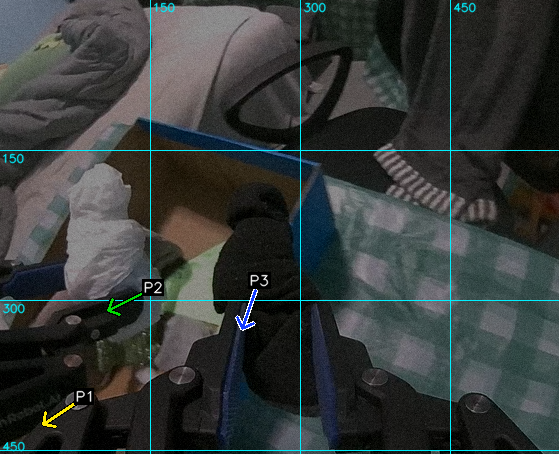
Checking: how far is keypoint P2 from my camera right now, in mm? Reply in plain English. The depth is 141 mm.
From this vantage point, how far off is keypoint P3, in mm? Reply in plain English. I'd estimate 103 mm.
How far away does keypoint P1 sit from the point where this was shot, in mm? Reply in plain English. That's 53 mm.
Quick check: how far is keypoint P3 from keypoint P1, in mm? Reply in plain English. Somewhere around 66 mm.
